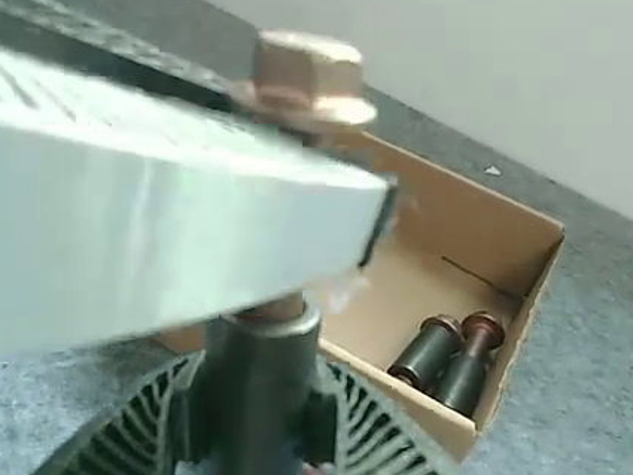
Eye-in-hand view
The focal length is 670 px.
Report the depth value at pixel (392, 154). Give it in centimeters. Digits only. 36.0
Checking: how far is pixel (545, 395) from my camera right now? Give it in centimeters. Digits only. 31.6
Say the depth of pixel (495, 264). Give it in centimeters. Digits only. 36.0
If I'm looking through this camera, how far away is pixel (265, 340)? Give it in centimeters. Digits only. 10.2
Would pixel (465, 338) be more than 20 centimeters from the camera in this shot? yes
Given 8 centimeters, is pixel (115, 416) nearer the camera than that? no
